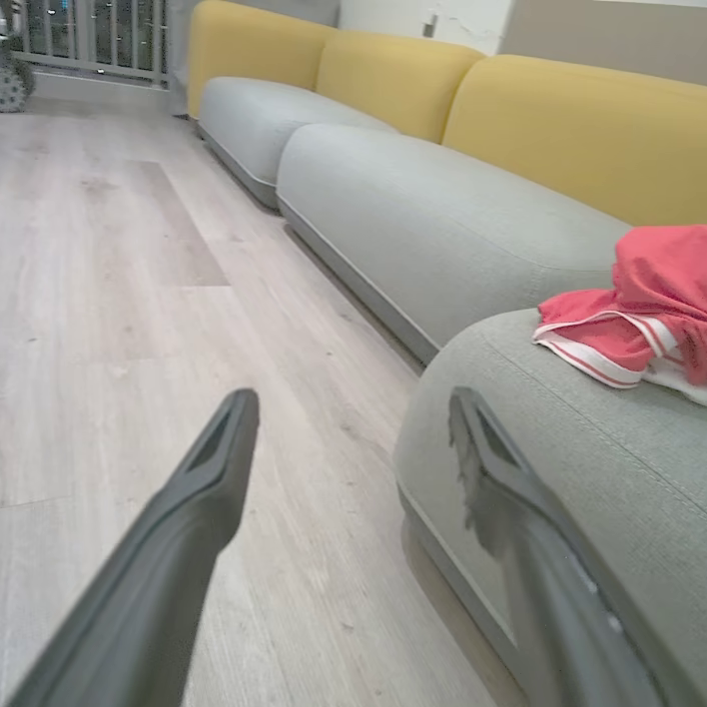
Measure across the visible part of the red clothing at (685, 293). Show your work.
Physical span ≈ 14.4 cm
Endpoints: (668, 387), (699, 226)
Span in the image = √((699 - 668)² + (387 - 226)²) = 164 px
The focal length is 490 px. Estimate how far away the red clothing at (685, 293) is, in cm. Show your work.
Distance = focal length · physical span / span in the image = 490 · 14.4 / 164 = 43.0 cm
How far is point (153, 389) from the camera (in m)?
0.862
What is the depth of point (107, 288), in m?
1.131
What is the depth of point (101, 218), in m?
1.480
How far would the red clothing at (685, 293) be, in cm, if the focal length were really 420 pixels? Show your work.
Distance = focal length · physical span / span in the image = 420 · 14.4 / 164 = 36.9 cm
